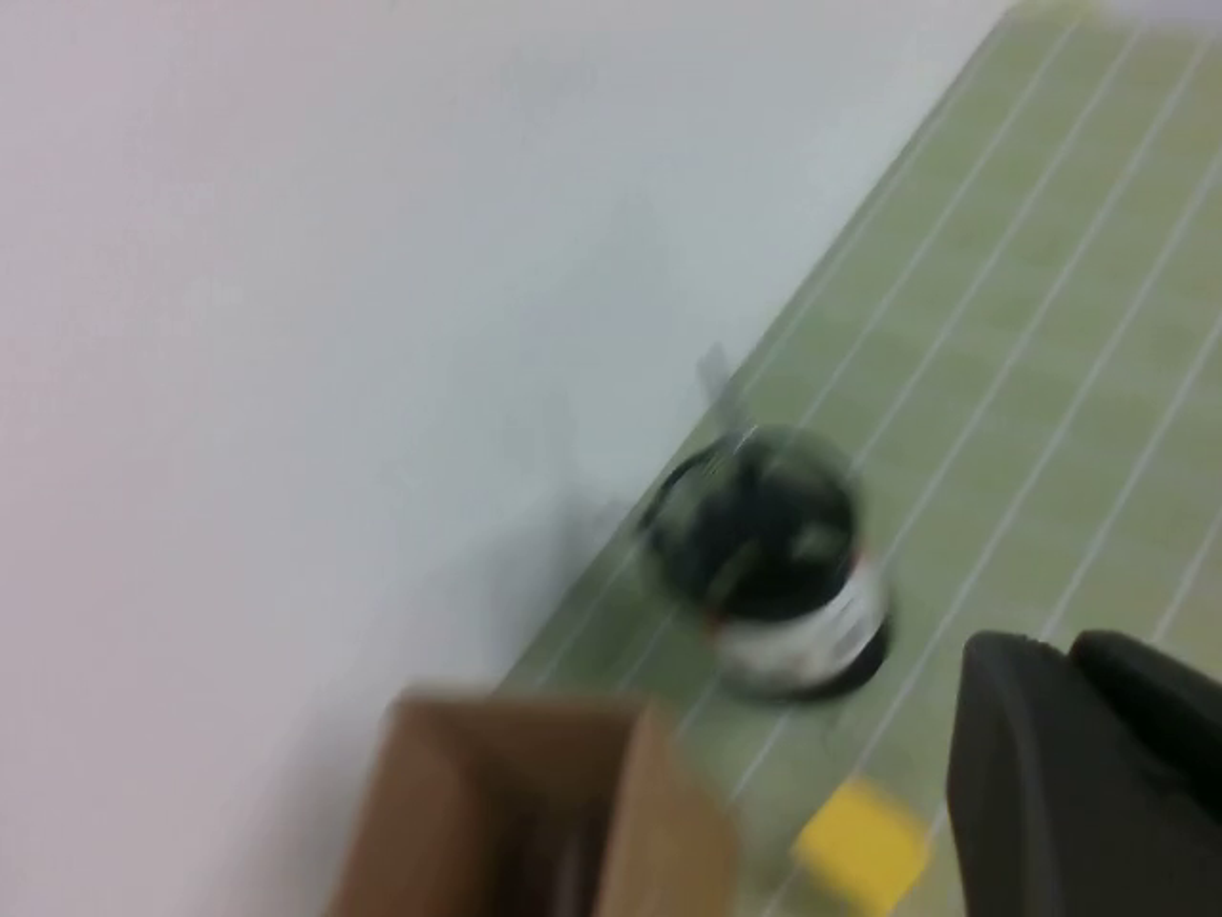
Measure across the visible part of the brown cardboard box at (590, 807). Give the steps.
Actual size ≈ 13.9 cm
Opposite edges: (363, 807), (716, 807)
Size in pixels = 716 − 363 = 353 px
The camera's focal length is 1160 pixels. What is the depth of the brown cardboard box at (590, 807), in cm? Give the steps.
Depth = focal length × actual size / size in pixels = 1160 × 13.9 / 353 = 45.7 cm
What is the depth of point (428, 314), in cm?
45.6
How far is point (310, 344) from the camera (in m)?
0.42
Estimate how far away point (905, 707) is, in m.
0.51
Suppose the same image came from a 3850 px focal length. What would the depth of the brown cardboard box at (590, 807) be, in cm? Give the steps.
Depth = focal length × actual size / size in pixels = 3850 × 13.9 / 353 = 151.6 cm
